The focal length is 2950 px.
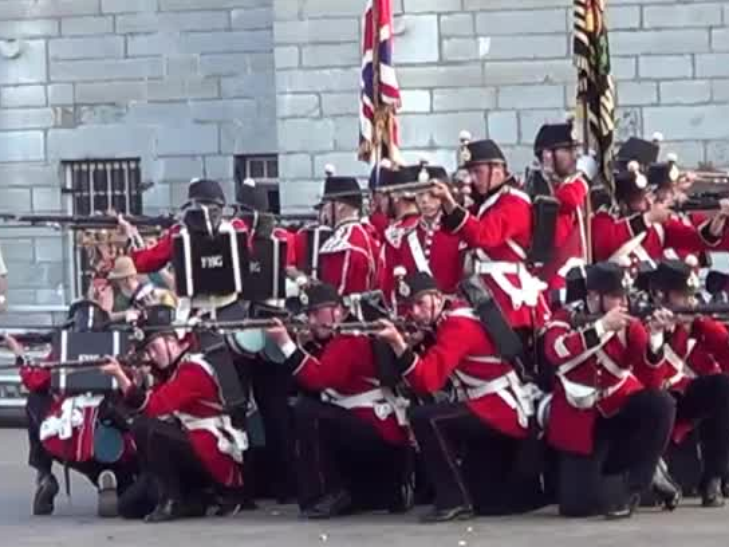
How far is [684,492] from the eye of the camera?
15609 millimetres

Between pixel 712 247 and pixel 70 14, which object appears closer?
pixel 712 247

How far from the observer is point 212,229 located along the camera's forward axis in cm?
1581

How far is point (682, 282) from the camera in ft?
47.8

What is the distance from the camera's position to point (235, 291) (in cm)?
1574

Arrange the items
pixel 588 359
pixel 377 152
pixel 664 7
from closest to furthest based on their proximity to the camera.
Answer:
pixel 588 359 < pixel 377 152 < pixel 664 7

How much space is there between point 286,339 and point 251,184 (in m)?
2.32

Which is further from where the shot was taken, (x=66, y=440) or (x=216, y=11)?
(x=216, y=11)

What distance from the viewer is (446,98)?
26255 millimetres

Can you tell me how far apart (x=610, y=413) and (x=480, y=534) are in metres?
0.98

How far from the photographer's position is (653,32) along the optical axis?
25627 mm

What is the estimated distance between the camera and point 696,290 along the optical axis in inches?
585

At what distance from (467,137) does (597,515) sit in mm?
2839

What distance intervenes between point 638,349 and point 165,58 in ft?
48.5

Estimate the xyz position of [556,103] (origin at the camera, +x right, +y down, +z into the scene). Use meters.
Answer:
(1.69, -1.49, 25.93)

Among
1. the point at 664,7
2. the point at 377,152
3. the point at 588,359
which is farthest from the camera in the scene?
the point at 664,7

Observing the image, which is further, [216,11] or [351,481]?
[216,11]

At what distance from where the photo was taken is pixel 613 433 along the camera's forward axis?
14.7 meters

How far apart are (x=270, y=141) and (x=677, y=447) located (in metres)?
13.4

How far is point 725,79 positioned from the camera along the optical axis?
25.5 metres

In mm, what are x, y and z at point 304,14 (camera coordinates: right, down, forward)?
(-538, -2342, 26739)

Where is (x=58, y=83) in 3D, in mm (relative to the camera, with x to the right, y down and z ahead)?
(-2975, -1843, 28842)

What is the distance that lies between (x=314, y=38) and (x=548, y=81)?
7.37 feet
